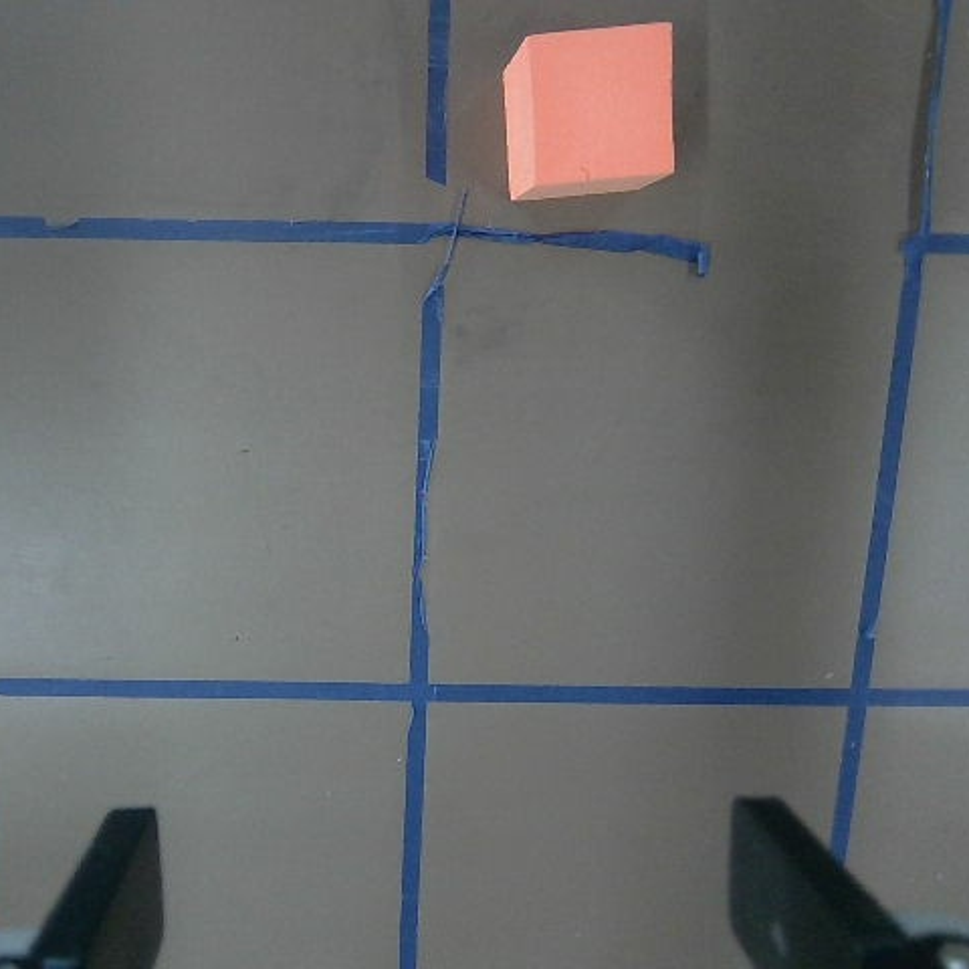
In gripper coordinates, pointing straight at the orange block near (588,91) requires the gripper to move up.
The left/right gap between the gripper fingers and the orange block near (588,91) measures 7.7 centimeters to the right.
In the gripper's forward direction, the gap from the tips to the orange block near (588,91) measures 25.2 centimeters.
